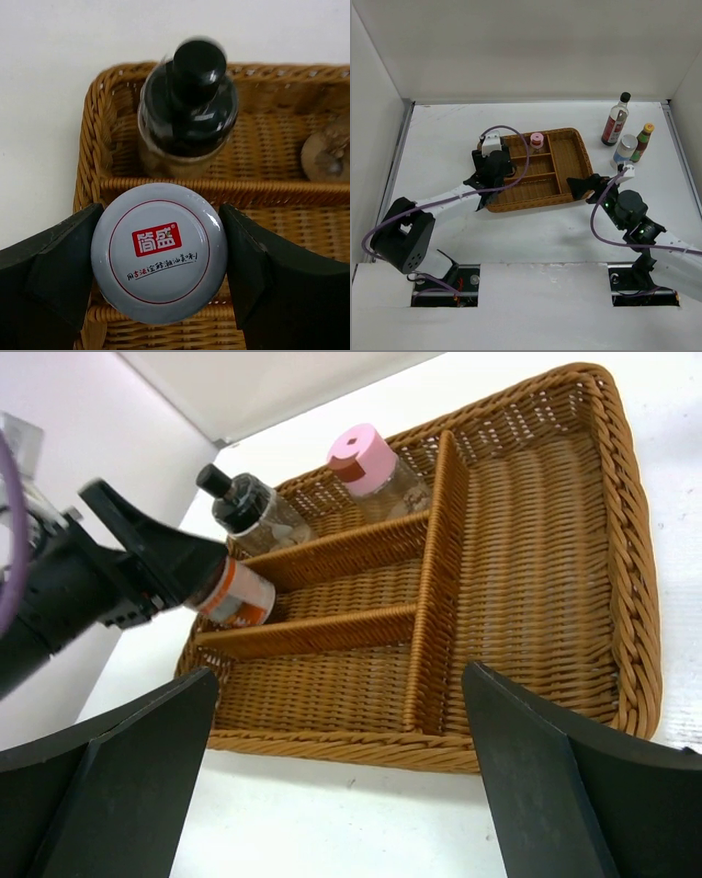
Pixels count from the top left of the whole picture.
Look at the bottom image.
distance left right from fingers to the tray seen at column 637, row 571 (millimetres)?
Should be 152 mm to the right.

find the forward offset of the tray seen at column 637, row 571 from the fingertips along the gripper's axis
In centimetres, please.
Looks like 7.8 cm.

